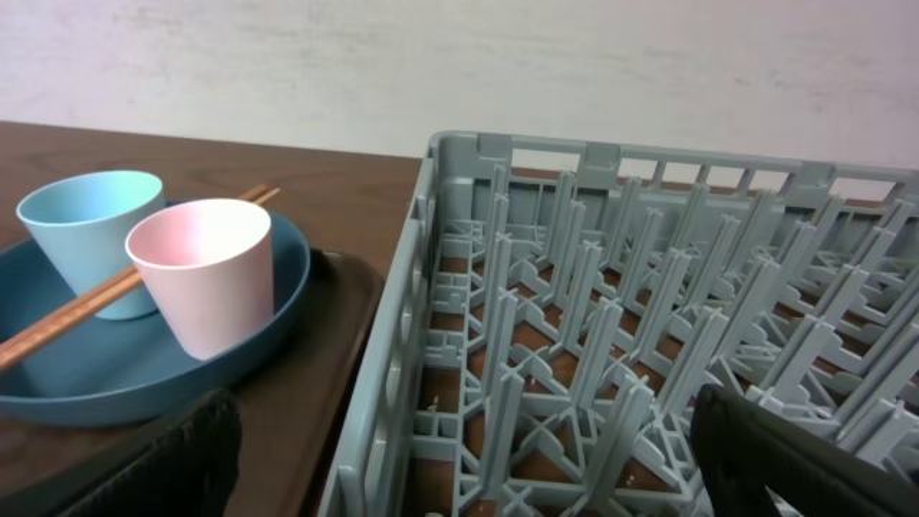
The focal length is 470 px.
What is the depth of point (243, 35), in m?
0.540
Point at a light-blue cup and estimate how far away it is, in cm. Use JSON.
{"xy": [75, 231], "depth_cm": 26.5}
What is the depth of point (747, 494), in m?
0.081
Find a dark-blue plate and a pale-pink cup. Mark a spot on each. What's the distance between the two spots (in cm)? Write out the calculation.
Dark-blue plate: pixel (112, 374), depth ≈ 28.2 cm
Pale-pink cup: pixel (198, 246), depth ≈ 29.9 cm
Difference in the image plane ≈ 9.0 cm
Depth difference = 29.9 − 28.2 = 1.7 cm
Distance = √(difference in the image plane² + depth difference²) = √(9.0² + 1.7²) = 9.2 cm
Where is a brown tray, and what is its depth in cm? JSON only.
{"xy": [295, 394], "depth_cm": 28.1}
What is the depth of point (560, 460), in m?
0.243
